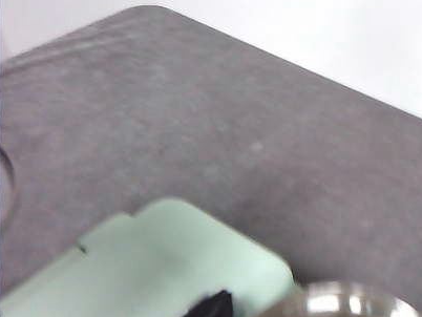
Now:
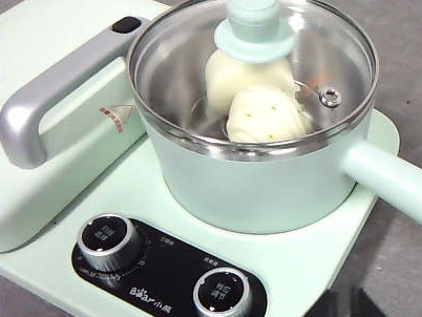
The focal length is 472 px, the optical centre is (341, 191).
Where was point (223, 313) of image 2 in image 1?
out of view
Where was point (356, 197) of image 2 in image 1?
out of view
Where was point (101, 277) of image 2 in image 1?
out of view
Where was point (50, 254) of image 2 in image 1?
out of view
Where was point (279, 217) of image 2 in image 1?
out of view
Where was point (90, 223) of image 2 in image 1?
out of view
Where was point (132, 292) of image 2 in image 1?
out of view
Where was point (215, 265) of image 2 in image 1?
out of view
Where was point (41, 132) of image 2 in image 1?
out of view
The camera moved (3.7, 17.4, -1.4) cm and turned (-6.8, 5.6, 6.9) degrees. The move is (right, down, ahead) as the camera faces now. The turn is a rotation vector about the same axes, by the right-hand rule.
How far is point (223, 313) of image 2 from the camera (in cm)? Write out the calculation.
Same point in image 1: out of view, so can't triangulate
Depth: about 27.5 cm
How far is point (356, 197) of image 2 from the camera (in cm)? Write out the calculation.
Same point in image 1: out of view, so can't triangulate
Depth: about 35.7 cm
